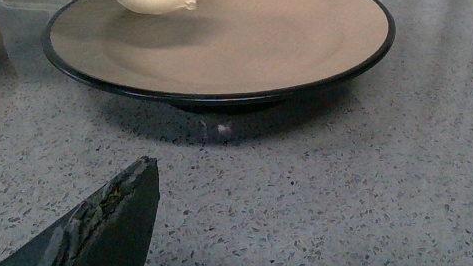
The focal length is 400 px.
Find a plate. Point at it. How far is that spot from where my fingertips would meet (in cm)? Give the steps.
Where the fingertips would meet: at (310, 169), depth: about 10.0 cm
Plate: at (273, 34), depth: about 31.0 cm
Forward = object depth - fingertip depth = 31.0 - 10.0 = 21.0 cm
Right of the fingertips: about -1.3 cm
Down from the fingertips: about -5.8 cm
Distance = sqrt(forward^2 + right^2 + down^2) = sqrt(21.0^2 + (-1.3)^2 + (-5.8)^2) = 21.8 cm
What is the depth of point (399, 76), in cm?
29.6
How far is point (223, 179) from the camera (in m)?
0.201
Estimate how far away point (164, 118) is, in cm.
24.4
